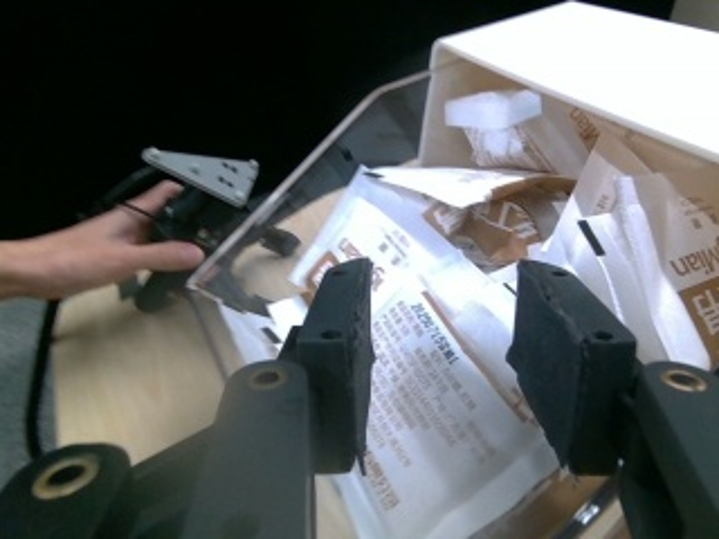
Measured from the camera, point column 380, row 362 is 12.8 centimetres away.
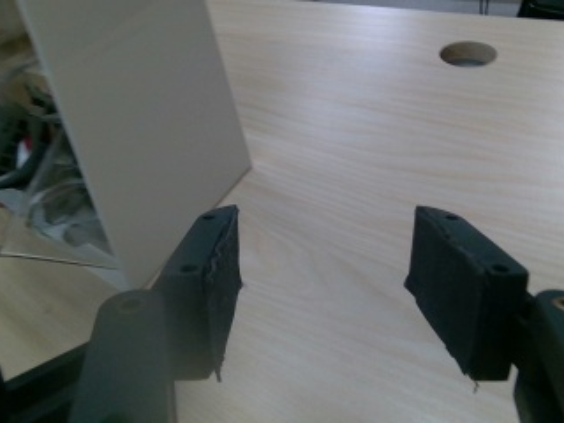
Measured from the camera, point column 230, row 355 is 19.7 centimetres away.
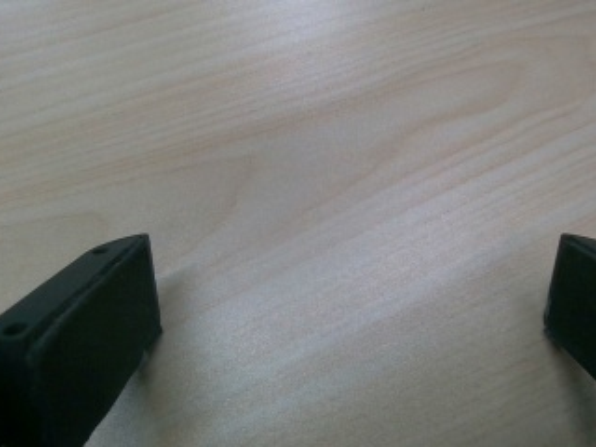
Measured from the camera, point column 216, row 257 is 10.8 centimetres away.
